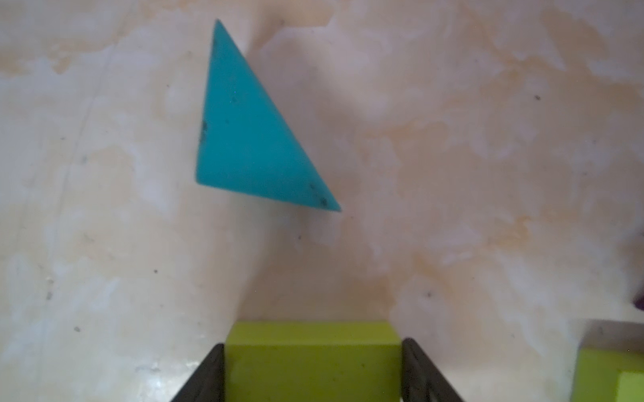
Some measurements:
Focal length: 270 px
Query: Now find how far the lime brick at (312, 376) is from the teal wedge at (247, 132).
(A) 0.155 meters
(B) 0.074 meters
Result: B
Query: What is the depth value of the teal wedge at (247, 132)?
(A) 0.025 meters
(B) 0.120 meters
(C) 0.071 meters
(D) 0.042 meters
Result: C
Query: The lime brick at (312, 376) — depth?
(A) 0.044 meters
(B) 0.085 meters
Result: B
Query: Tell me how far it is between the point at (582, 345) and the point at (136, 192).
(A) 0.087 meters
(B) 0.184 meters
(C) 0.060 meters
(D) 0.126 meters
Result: B
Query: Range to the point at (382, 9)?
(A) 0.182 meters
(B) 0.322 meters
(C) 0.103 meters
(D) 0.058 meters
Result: C
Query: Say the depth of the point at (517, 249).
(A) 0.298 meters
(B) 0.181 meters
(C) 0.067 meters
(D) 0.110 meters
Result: D
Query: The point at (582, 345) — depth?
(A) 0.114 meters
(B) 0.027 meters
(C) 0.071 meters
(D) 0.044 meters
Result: A
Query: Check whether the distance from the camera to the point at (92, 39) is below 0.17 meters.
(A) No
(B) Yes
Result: B
